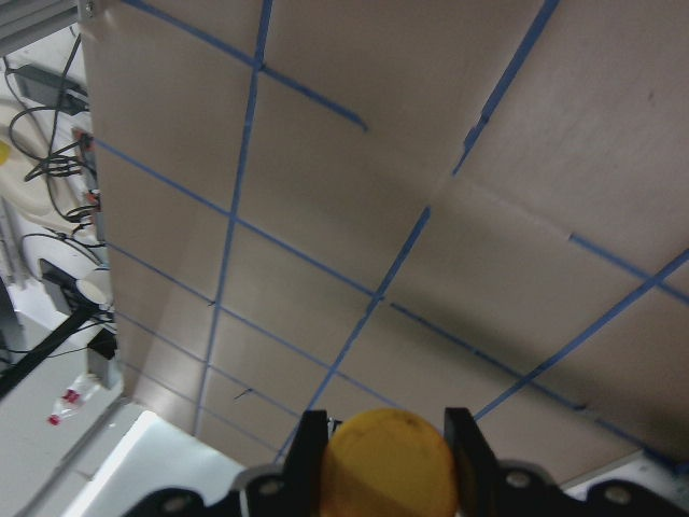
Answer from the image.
### Can you see whether the spot at 102,283 or the spot at 359,254 is farther from the camera?
the spot at 102,283

### how far away is the spot at 148,66 from the camera in this shot
Use inches.
23.5 inches

### What is the depth value of the spot at 440,70 in inches?
18.3 inches

